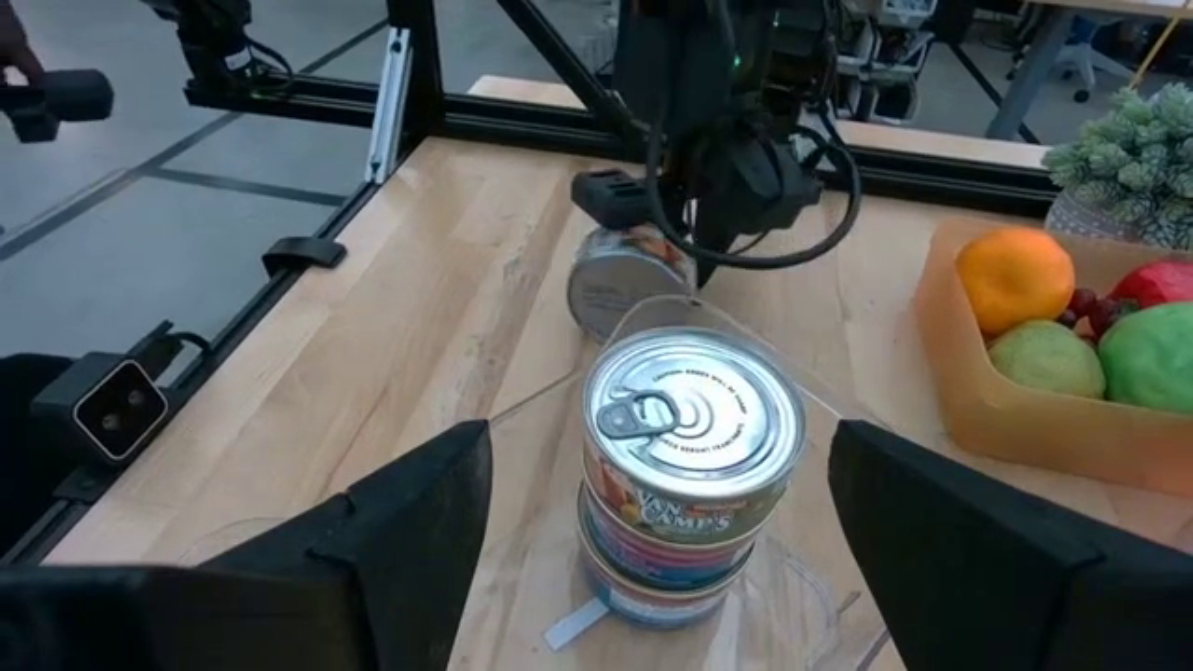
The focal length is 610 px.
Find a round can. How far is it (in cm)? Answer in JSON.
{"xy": [694, 407], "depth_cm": 21.9}
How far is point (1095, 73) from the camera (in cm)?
328.6
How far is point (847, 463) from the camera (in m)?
0.098
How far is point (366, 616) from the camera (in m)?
0.062
